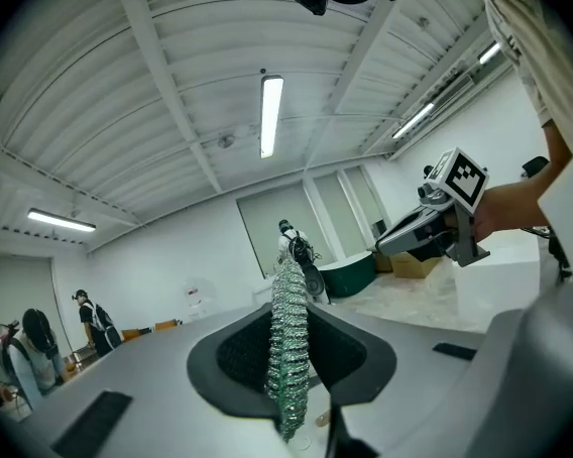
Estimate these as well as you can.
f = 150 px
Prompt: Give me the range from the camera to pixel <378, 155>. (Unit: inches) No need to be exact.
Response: 154 in

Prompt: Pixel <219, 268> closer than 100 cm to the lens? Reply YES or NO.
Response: NO

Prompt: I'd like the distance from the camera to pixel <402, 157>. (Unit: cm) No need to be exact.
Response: 370 cm

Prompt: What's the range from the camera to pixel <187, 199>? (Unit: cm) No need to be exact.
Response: 268 cm

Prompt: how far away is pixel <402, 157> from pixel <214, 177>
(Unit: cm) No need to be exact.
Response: 505 cm

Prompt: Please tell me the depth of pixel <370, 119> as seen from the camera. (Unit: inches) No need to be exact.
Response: 94 in

